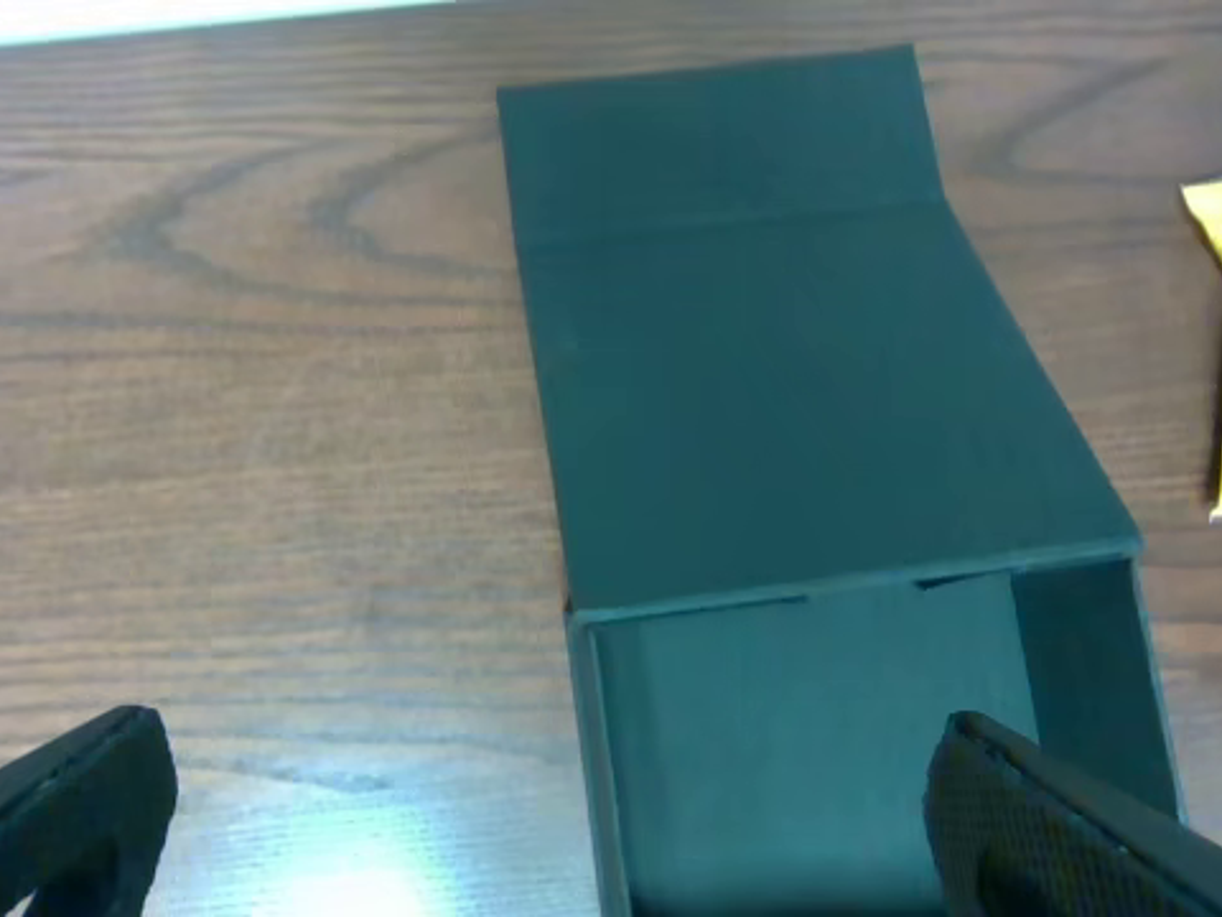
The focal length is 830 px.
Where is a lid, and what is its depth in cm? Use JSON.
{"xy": [818, 434], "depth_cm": 30.8}
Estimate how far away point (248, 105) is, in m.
0.382
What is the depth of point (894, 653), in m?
0.355
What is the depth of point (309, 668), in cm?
35.1
